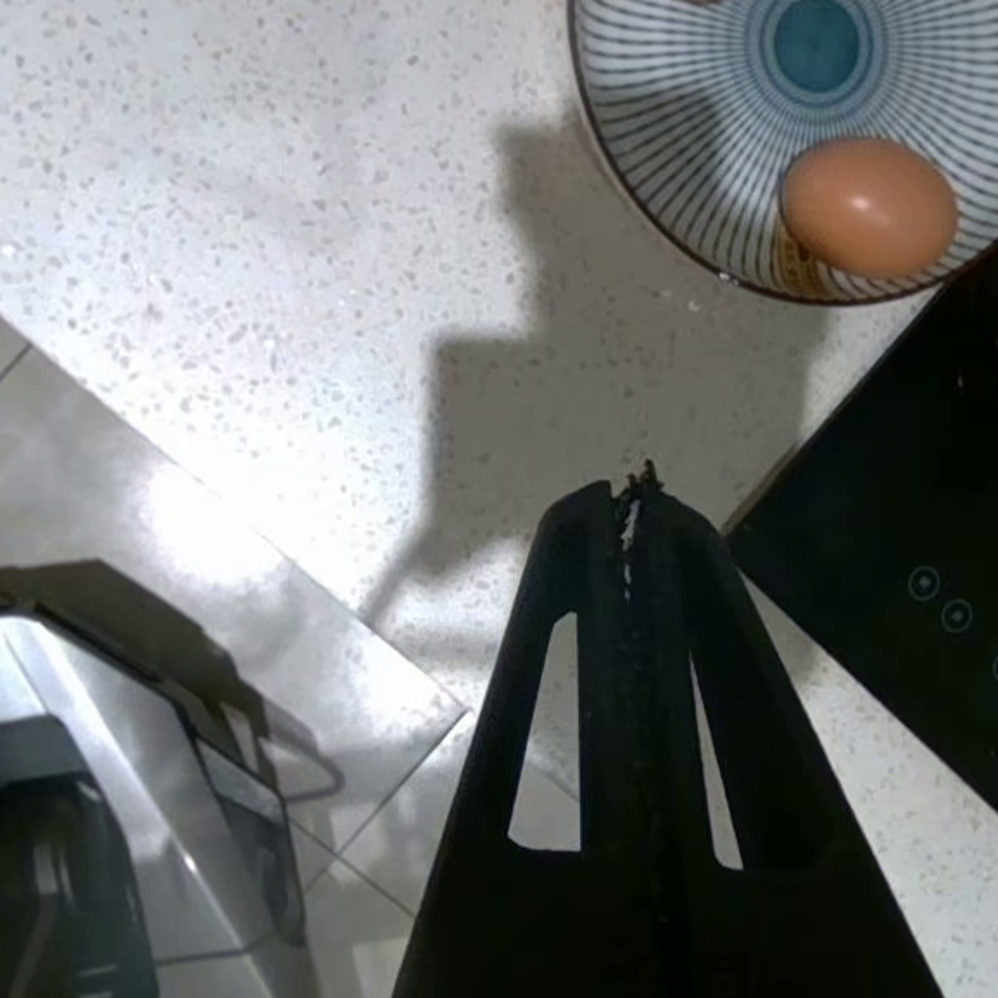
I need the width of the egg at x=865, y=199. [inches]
2.2 in

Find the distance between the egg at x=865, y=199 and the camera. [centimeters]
35.1 cm

